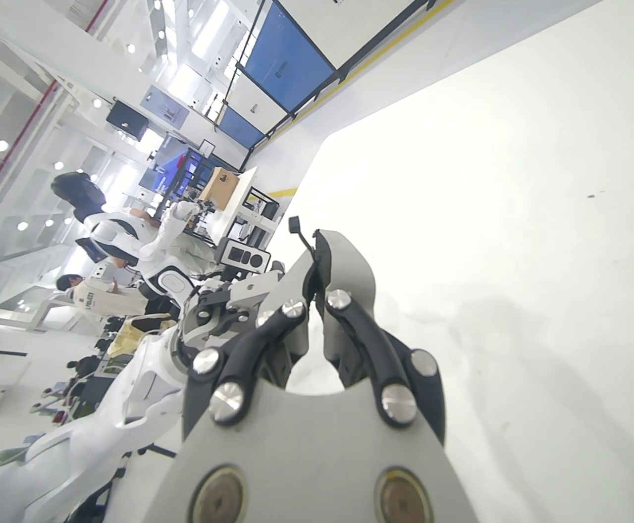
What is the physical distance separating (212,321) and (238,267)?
99 mm

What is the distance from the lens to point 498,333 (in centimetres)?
17.9

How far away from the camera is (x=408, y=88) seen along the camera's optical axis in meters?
1.513

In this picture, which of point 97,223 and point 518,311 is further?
point 97,223

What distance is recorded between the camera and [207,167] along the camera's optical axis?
10.510ft

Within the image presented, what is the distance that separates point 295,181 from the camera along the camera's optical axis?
7.712 ft

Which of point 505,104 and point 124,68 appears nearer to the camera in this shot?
point 505,104

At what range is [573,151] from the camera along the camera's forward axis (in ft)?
0.627

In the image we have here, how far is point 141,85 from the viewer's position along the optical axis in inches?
168.54

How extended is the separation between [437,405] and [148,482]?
362.2 centimetres

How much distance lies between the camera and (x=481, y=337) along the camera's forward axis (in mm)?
186

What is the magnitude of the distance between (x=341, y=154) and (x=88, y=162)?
21.419ft

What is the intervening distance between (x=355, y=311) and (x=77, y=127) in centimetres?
700.0

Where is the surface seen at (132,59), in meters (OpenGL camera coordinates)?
(-3.782, 3.798, -4.403)

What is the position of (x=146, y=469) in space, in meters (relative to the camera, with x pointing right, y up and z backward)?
(-1.871, -2.373, -2.336)

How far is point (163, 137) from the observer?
4656mm

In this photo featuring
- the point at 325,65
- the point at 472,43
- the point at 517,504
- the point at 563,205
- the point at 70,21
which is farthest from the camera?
the point at 70,21
